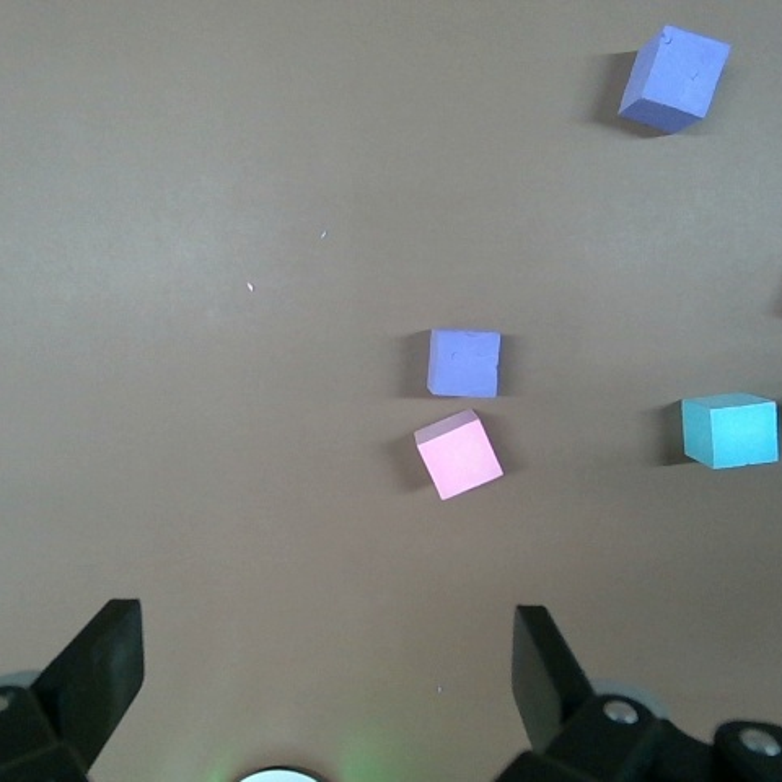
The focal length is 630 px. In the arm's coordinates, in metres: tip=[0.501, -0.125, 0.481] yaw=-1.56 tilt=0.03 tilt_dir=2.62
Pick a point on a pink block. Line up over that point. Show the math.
Pink block: at (455, 448)
Going straight down, the gripper lands at: (367, 403)
Error right in the image ~ 0.083 m
Error up in the image ~ -0.038 m
Image right, in the arm's axes = (cos(yaw), sin(yaw)) = (cos(-1.56), sin(-1.56)) = (0.011, -1.000)
Image up, in the arm's axes = (-sin(yaw), cos(yaw)) = (1.000, 0.011)
Move = error right * image right + error up * image up = 0.083 * (0.011, -1.000) + (-0.038) * (1.000, 0.011) = (-0.037, -0.083) m
Goal = tip + move = (0.501, -0.125) + (-0.037, -0.083) = (0.464, -0.208) m
Length of the move = sqrt((-0.037)**2 + (-0.083)**2) = 0.091 m
Already lined up (within 0.02 m)? 0.091 >= 0.02, so no
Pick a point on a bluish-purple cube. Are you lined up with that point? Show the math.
Bluish-purple cube: at (463, 357)
Going straight down, the gripper lands at: (367, 403)
Error right in the image ~ 0.090 m
Error up in the image ~ 0.048 m
Image right, in the arm's axes = (cos(yaw), sin(yaw)) = (cos(-1.56), sin(-1.56)) = (0.011, -1.000)
Image up, in the arm's axes = (-sin(yaw), cos(yaw)) = (1.000, 0.011)
Move = error right * image right + error up * image up = 0.090 * (0.011, -1.000) + 0.048 * (1.000, 0.011) = (0.049, -0.089) m
Goal = tip + move = (0.501, -0.125) + (0.049, -0.089) = (0.550, -0.214) m
Length of the move = sqrt(0.049**2 + (-0.089)**2) = 0.102 m
Lined up (within 0.02 m)? 0.102 >= 0.02, so no
